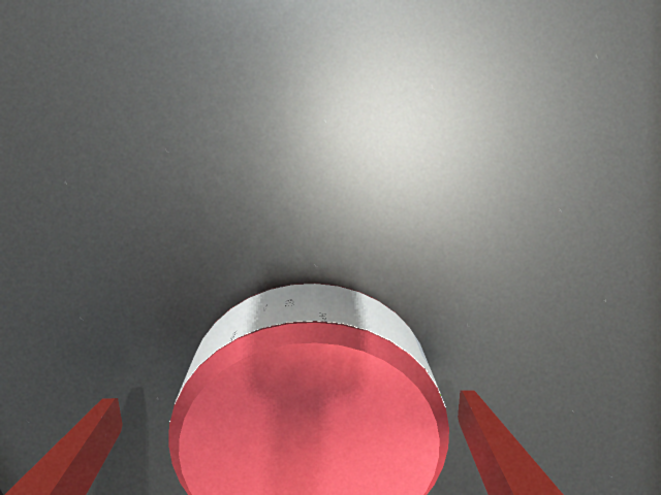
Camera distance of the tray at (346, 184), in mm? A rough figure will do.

150 mm

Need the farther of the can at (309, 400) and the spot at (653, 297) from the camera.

The spot at (653, 297)

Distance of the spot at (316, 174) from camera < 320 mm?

Yes

